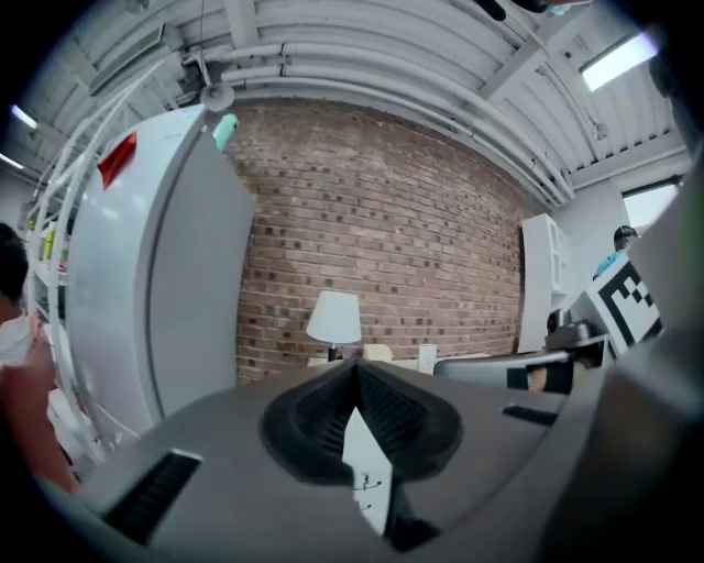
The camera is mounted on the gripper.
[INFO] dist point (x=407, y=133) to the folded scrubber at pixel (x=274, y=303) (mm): Not visible.
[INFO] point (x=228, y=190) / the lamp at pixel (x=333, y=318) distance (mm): 582
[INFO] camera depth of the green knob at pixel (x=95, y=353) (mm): No green knob visible.
